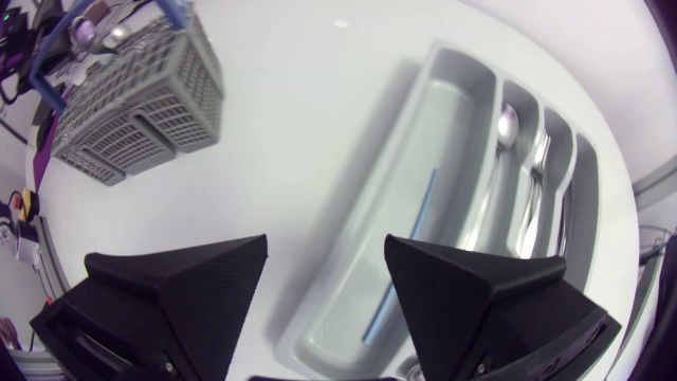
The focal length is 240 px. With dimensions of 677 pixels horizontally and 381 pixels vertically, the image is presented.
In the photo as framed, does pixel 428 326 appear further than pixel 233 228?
No

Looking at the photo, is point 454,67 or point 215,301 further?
point 454,67

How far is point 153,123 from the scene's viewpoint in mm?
182

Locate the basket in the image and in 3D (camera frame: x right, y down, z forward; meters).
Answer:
[138,90], at (-0.154, -0.071, 0.139)

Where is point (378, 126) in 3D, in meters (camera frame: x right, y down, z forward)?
(0.053, -0.055, 0.250)

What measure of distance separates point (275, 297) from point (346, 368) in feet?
0.295

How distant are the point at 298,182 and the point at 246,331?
15.4 centimetres

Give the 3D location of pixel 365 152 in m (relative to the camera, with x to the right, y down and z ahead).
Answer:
(0.037, -0.026, 0.239)

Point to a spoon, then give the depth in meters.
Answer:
(506,126), 0.221 meters

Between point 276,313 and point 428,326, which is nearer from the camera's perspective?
point 428,326

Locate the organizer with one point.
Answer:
(444, 116)

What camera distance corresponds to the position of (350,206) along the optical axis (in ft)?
0.720

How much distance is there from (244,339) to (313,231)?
4.97 inches

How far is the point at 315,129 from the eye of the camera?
0.827ft

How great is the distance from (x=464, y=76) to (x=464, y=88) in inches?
0.68

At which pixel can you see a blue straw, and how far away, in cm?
(424, 211), 21.2 cm

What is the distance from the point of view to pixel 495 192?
21.4 cm

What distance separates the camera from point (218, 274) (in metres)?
0.066

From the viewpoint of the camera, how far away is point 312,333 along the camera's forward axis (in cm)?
17.7

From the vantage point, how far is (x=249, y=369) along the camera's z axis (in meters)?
0.166

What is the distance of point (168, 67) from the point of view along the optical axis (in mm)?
145
